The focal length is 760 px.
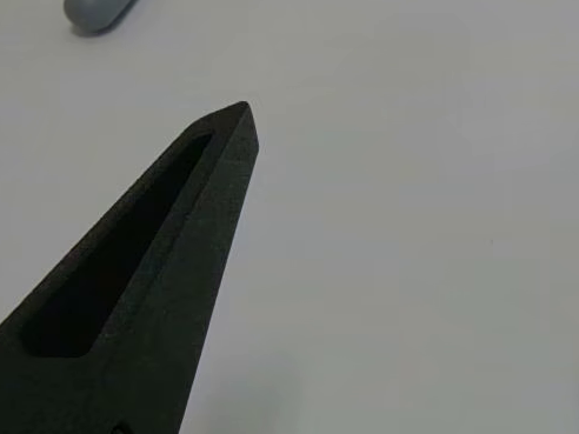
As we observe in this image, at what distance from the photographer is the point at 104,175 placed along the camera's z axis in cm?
31.3

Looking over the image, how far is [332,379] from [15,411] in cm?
15.0

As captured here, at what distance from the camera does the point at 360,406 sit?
0.707 ft

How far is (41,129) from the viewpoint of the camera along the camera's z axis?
34.4cm

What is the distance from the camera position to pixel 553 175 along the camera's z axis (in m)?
0.27

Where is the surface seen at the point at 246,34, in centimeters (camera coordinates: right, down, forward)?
(-1.9, -8.8, 37.6)

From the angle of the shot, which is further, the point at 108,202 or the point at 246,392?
the point at 108,202

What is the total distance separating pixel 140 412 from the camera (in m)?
0.09

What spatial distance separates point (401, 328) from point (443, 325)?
0.01m

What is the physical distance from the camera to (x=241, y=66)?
1.165 feet

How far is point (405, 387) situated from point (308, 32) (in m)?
0.21

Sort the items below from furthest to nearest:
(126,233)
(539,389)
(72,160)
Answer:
(72,160) > (539,389) > (126,233)

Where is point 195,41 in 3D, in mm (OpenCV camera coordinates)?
(-43, -85, 380)

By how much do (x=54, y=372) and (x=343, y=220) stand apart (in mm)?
190

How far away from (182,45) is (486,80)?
5.81 inches

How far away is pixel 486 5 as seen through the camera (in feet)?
1.19

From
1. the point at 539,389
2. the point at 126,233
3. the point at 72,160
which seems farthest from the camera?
the point at 72,160

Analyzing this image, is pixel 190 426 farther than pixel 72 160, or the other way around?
pixel 72 160

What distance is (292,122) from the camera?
12.53 inches

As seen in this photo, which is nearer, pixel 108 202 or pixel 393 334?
pixel 393 334

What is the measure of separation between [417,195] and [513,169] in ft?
0.12

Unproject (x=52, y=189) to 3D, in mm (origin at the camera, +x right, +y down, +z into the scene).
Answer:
(-85, -11, 312)

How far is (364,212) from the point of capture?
272 millimetres
